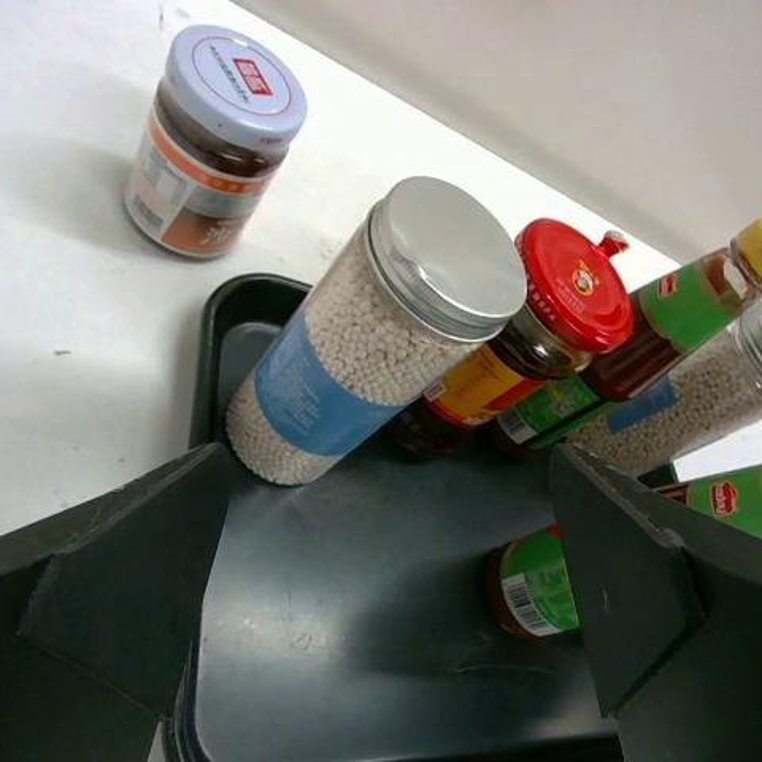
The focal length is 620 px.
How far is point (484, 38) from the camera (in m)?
0.51
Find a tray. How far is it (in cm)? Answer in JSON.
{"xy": [353, 643], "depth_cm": 27.8}
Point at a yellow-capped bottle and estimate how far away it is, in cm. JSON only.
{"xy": [692, 302], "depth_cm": 28.7}
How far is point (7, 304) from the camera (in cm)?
26.2
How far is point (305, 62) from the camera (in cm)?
46.9
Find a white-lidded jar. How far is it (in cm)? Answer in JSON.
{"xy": [424, 284], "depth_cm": 18.4}
